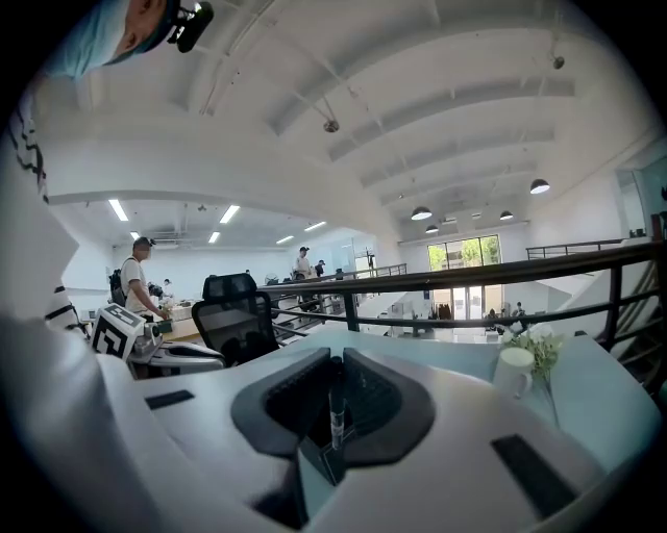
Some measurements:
Q: Report the depth value at point (305, 207). Use metres. Digits only.
A: 2.79
Q: Which is at a greater distance from the camera, point (373, 221) or point (298, 143)?
A: point (373, 221)
Q: How far away from the viewer does point (439, 146) sit? Use metres. Digits only.
A: 2.91
